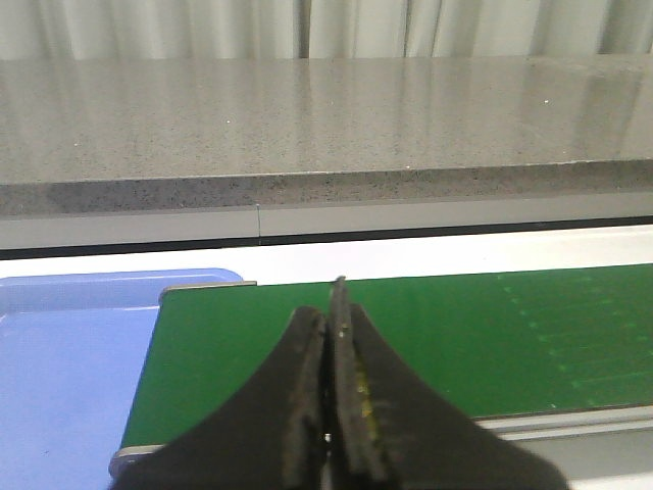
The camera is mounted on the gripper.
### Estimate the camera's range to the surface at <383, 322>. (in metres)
About 0.383 metres from the camera.

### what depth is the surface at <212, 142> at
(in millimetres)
Somewhere near 653 millimetres.

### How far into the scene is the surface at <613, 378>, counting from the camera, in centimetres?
Looks like 33.7 centimetres.

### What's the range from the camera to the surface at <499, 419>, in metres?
Depth: 0.311 metres.

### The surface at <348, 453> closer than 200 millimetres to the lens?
Yep

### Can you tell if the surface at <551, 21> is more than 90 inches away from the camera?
Nope

